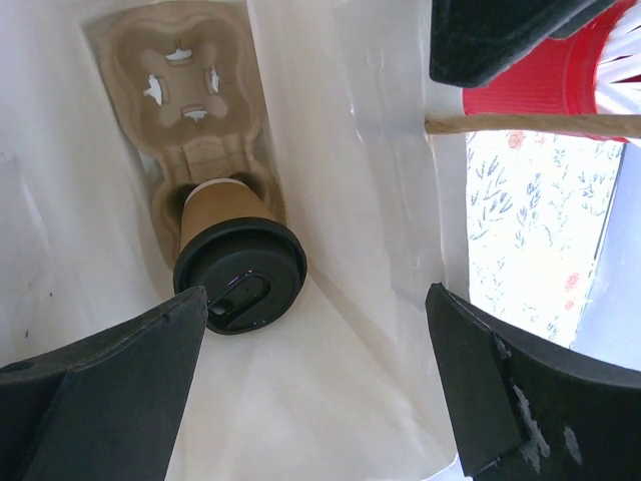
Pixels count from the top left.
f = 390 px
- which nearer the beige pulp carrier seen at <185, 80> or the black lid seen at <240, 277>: the black lid
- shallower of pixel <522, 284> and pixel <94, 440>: pixel <94, 440>
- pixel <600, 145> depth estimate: 49.1 cm
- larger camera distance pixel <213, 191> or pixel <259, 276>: pixel <213, 191>
